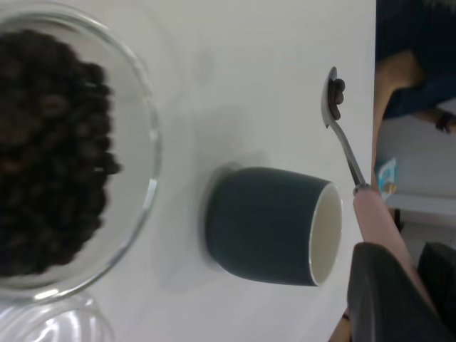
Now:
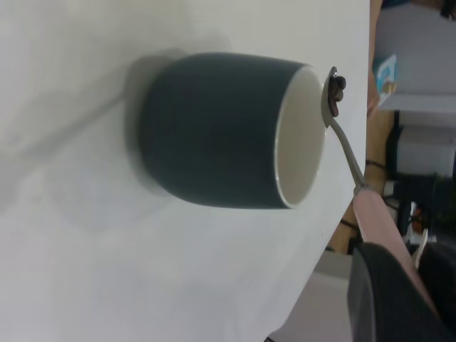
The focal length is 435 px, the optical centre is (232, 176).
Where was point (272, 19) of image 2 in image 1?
[298, 137]
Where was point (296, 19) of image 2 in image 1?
[315, 136]
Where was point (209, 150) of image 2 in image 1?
[261, 238]
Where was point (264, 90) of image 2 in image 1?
[303, 199]
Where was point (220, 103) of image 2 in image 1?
[271, 206]
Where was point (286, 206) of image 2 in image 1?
[314, 284]
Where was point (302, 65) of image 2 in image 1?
[328, 182]
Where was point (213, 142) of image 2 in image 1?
[264, 233]
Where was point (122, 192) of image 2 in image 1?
[191, 266]
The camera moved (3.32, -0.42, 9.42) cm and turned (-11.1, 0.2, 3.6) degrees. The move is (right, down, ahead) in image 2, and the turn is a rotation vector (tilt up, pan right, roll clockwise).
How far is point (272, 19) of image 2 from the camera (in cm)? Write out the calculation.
Match in image 1: (298, 137)
Lens distortion: small
Corrected for the turn = (298, 137) rotated by (11.1, -0.2, -3.6) degrees = (294, 45)
Shift in y = 45 - 19 = 26 px
Pixels from centre = 45 - 176 = -131 px
Depth = (focal length · move down - pixels from centre · move ahead) / shift = (435 · (-0.42) - (-131) · 9.42) / 26 = (-182.7 - (-1234.02)) / 26 = 1051.32 / 26 = 40.4 cm
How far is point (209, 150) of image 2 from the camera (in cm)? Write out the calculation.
Match in image 1: (261, 238)
Lens distortion: small
Corrected for the turn = (261, 238) rotated by (11.1, -0.2, -3.6) degrees = (260, 151)
Shift in x = 260 - 209 = 51 px
Pixels from centre = 260 - 232 = 28 px
Depth = (focal length · move right - pixels from centre · move ahead) / shift = (435 · 3.32 - 28 · 9.42) / 51 = (1444.2 - 263.76) / 51 = 1180.44 / 51 = 23.1 cm
